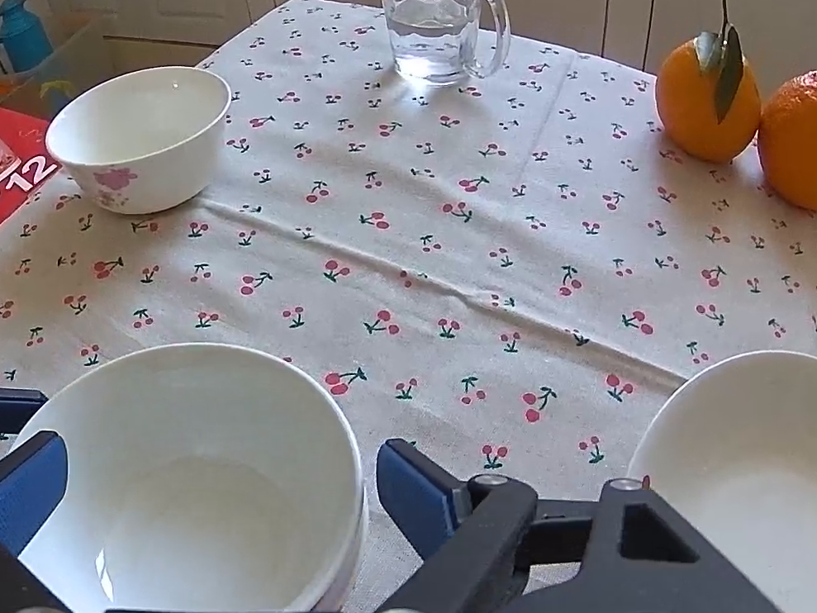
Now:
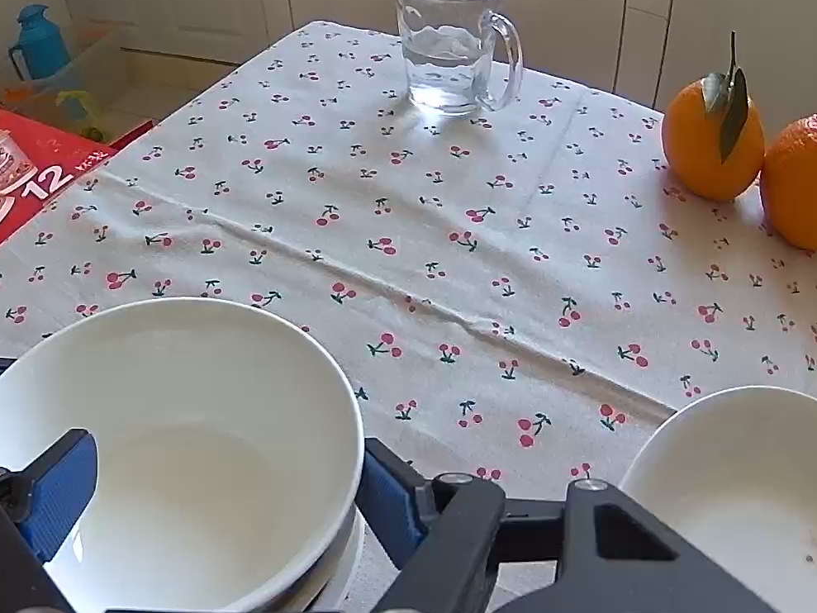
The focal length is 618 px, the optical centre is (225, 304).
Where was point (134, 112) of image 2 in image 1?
hidden
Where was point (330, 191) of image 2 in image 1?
[318, 166]
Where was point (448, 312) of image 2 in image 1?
[445, 286]
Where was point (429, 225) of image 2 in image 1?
[422, 196]
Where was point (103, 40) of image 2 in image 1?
[85, 28]
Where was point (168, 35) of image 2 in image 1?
[150, 21]
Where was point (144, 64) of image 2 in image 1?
[128, 51]
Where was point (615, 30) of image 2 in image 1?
out of view
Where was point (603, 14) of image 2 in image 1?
out of view
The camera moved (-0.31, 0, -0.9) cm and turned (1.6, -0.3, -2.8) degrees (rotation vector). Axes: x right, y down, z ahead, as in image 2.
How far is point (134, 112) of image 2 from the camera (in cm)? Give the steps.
Match in image 1: hidden, so can't triangulate
Depth ≈ 167.2 cm
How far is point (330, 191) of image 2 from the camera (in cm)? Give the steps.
Match in image 1: (318, 166)
Lens distortion: small
Corrected for the turn = (318, 166) rotated by (-1.6, 0.3, 2.8) degrees = (327, 189)
Parallax in x = 327 - 330 = -3 px, too small to triangulate
Depth ≈ 37.3 cm
